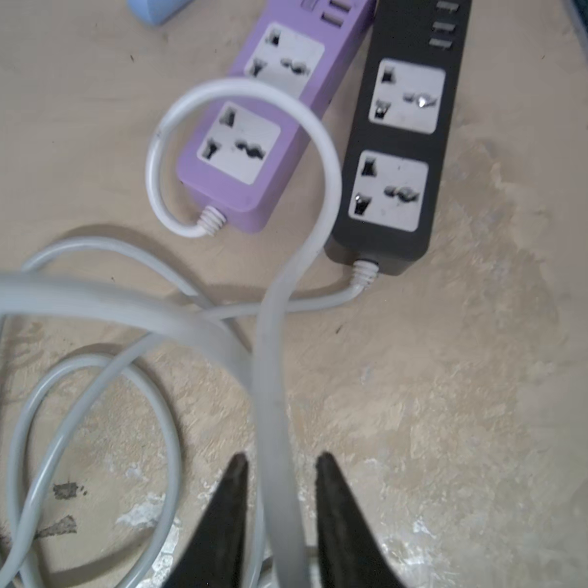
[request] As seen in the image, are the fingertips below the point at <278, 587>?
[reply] No.
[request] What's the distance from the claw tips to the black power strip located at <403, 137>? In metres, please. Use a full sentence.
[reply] The black power strip located at <403, 137> is located 0.156 m from the end effector's fingertips.
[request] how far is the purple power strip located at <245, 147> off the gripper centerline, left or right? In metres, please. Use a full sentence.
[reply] To be in line with the purple power strip located at <245, 147>, the fingertips should slide 0.021 m left.
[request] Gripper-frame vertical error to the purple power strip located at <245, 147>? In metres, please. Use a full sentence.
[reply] The TCP, moving up or down in gripper coordinates to center on the purple power strip located at <245, 147>, needs to go 0.073 m up.
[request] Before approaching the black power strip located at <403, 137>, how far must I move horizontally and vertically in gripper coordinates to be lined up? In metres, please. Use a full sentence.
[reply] To center the black power strip located at <403, 137> on the tool axis, the gripper moves 0.060 m right and 0.078 m up.
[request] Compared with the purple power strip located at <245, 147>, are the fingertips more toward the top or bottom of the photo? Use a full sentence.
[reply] The fingertips are closer to the bottom edge than the purple power strip located at <245, 147>.
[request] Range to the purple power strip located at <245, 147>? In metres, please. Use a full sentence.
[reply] Along the camera's viewing axis, the purple power strip located at <245, 147> is 0.174 m out.
